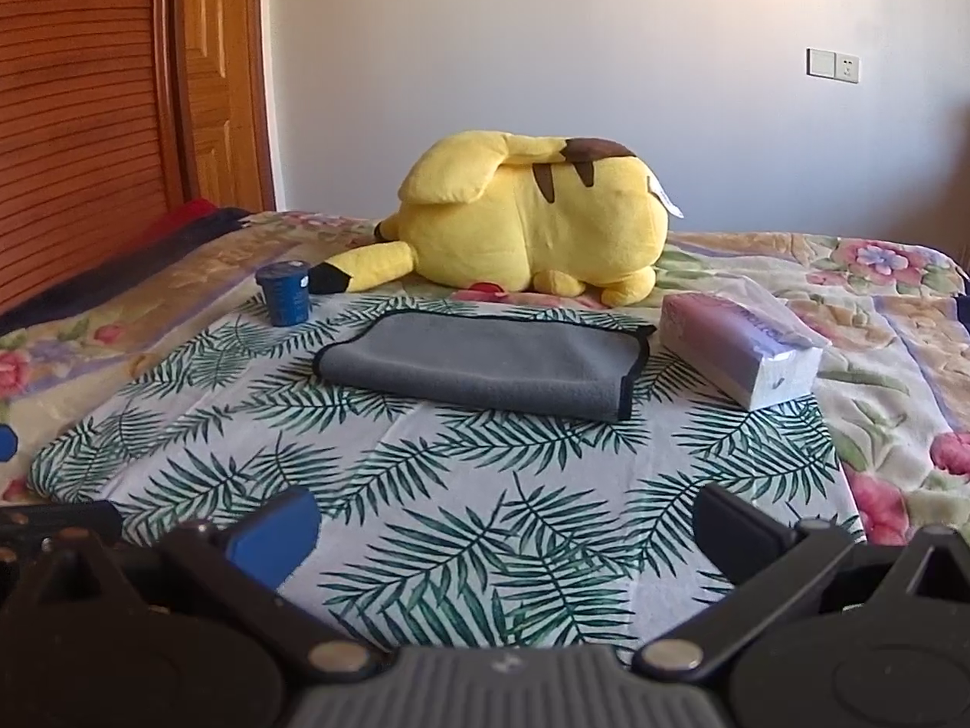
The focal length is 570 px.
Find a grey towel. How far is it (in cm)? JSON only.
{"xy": [507, 364], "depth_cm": 53.1}
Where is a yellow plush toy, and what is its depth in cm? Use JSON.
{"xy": [550, 215], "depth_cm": 75.2}
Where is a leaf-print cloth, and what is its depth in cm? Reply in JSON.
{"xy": [469, 526], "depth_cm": 35.4}
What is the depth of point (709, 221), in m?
1.68
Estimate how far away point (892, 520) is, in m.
0.36
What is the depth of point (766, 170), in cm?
155.0
